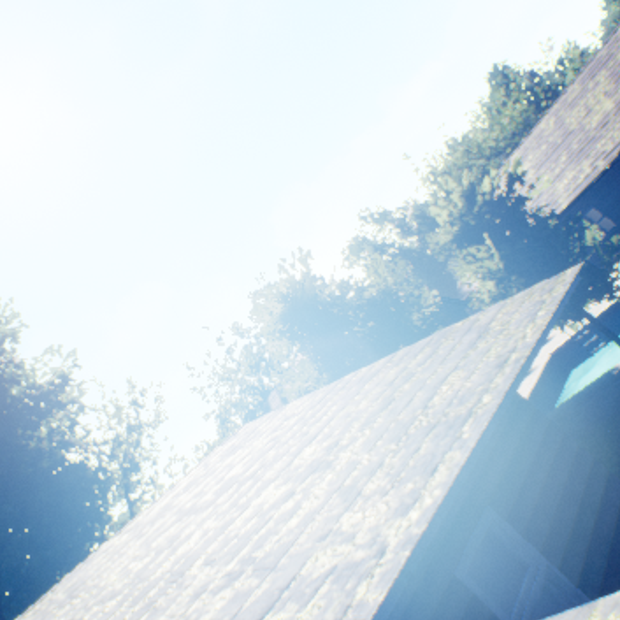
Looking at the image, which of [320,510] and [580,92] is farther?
[580,92]

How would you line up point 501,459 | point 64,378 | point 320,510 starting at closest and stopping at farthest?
point 320,510 → point 501,459 → point 64,378

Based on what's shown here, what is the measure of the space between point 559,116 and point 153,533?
3339 centimetres

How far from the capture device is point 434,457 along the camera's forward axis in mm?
4449

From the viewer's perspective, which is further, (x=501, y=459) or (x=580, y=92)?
(x=580, y=92)

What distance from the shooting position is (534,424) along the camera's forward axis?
24.7 feet

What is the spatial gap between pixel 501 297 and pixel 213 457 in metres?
7.54

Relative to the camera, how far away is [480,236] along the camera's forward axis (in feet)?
47.1

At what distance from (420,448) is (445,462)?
1.82 feet

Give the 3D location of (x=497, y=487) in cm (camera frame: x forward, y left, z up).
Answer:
(647, -206, -200)

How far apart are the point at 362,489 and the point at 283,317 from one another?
12.9 meters

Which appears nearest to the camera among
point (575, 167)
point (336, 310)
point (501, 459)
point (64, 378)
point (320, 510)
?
point (320, 510)

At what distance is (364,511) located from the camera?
4.27m

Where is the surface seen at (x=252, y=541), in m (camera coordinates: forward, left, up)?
(5.12, 0.56, -2.16)

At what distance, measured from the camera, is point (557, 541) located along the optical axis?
20.8 feet

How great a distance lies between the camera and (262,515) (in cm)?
565

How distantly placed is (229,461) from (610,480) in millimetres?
5568

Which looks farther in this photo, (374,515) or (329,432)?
(329,432)

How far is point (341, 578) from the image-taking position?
11.6ft

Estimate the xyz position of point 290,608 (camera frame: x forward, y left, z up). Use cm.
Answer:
(356, 14, -192)

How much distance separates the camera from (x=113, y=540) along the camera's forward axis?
925 centimetres

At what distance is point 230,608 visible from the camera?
407cm

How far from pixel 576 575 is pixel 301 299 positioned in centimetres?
1217
